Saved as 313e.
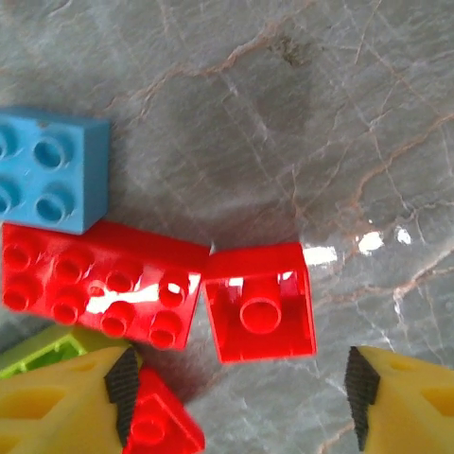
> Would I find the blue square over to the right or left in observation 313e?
left
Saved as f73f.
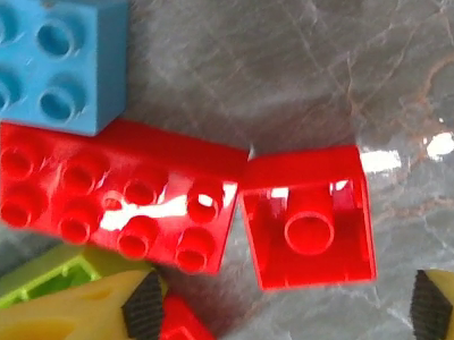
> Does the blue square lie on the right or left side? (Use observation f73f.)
left
